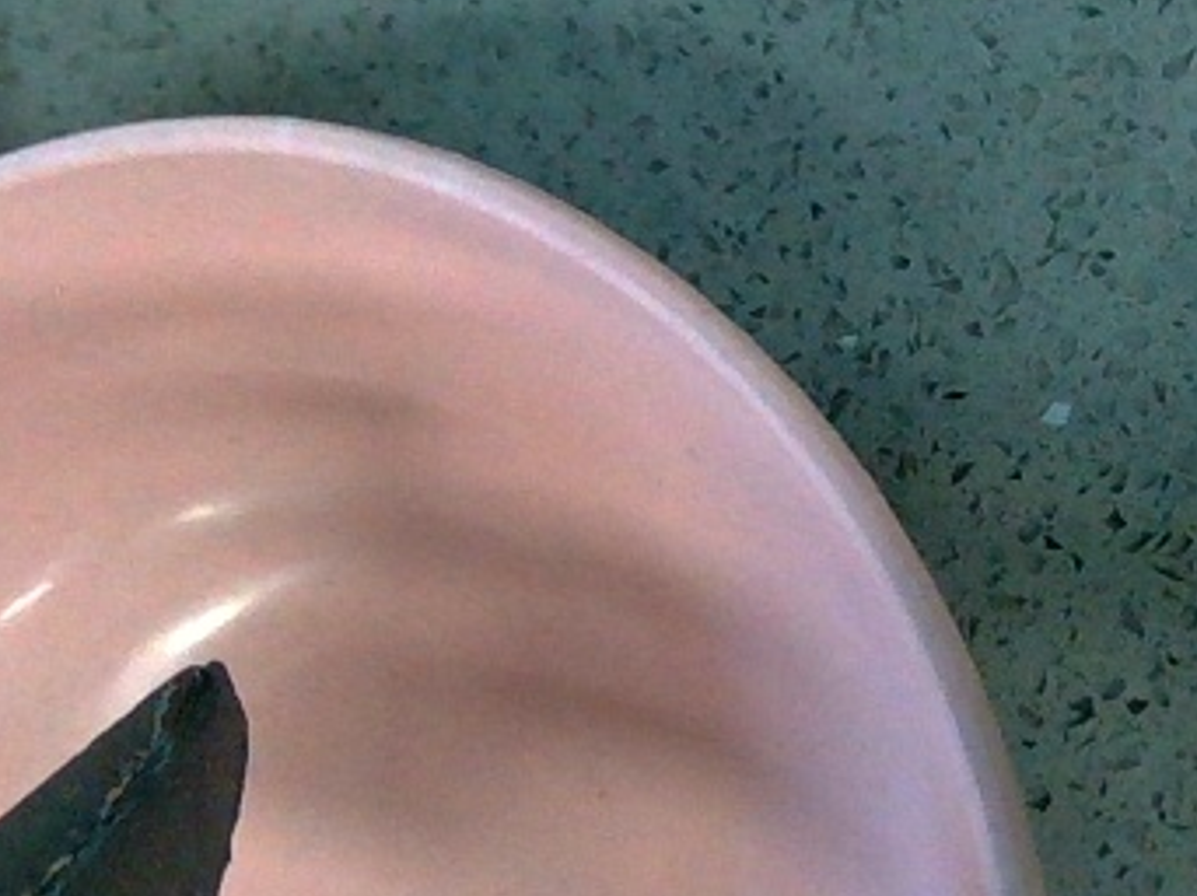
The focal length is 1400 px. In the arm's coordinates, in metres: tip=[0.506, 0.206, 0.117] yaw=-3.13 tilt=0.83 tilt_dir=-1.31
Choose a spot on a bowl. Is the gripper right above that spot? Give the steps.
Bowl: at (631, 890)
Going straight down, the gripper lands at: (849, 721)
Gap right in the picture ≈ -0.021 m
Gap up in the picture ≈ -0.017 m
Picture right, in the arm's axes = (cos(yaw), sin(yaw)) = (cos(-3.13), sin(-3.13)) = (-1.000, -0.012)
Picture up, in the arm's axes = (-sin(yaw), cos(yaw)) = (0.012, -1.000)
Move = gap right × picture right + gap up × picture up = -0.021 × (-1.000, -0.012) + (-0.017) × (0.012, -1.000) = (0.021, 0.017) m
Goal = tip + move = (0.506, 0.206) + (0.021, 0.017) = (0.527, 0.223) m
Length of the move = √(0.021² + 0.017²) = 0.027 m
Lined up (within 0.02 m)? 0.027 ≥ 0.02, so no
